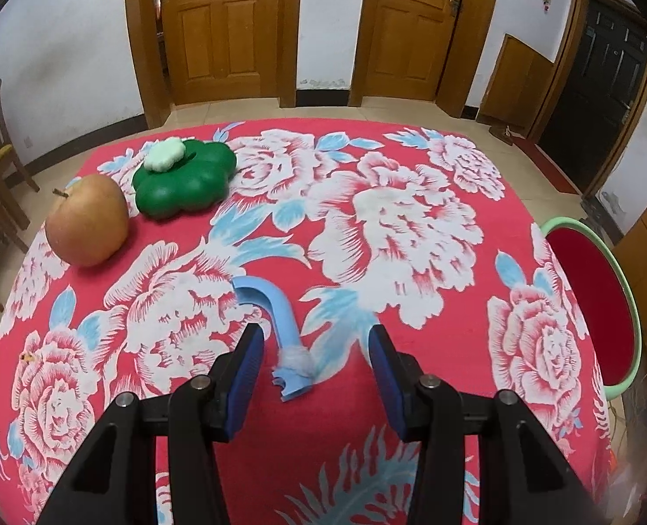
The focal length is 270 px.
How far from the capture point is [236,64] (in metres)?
1.384

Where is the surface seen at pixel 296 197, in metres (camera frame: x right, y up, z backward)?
(-0.021, 0.052, -0.210)

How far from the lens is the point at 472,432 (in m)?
0.064

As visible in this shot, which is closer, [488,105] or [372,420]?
[372,420]

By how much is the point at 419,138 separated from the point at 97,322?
0.373m

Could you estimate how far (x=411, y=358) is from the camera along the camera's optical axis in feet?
0.311

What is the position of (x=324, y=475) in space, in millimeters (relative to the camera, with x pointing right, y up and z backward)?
(1, -104, -101)

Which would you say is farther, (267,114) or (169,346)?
(267,114)

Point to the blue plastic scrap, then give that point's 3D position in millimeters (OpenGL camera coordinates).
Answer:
(279, 326), at (-22, -32, -130)

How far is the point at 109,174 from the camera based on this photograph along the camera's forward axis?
22.5 cm

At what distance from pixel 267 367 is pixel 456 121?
225.1cm

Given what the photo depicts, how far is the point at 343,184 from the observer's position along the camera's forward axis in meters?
0.225

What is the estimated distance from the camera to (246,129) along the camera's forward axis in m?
0.275

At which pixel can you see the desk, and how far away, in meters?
(410, 216), 0.209 meters

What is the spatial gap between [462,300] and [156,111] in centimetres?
188.6

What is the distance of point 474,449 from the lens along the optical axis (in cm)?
10.8

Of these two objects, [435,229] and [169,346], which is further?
[435,229]

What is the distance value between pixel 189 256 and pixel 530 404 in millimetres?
256

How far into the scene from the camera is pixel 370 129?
295 mm
